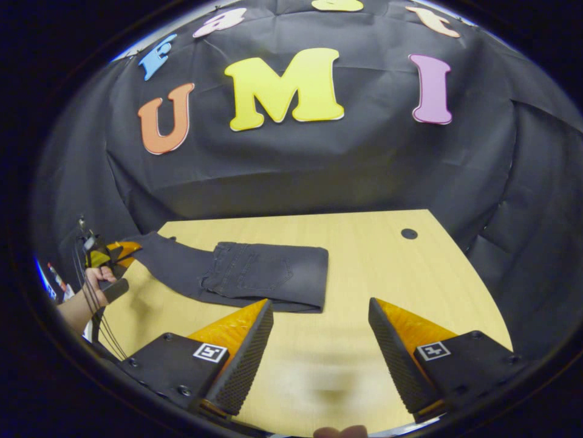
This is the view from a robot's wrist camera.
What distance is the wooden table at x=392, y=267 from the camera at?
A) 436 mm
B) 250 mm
A
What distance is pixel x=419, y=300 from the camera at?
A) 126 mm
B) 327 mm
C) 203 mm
B
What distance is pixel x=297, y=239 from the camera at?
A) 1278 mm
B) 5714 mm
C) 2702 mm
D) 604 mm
D
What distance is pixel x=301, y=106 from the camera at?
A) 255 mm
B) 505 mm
B
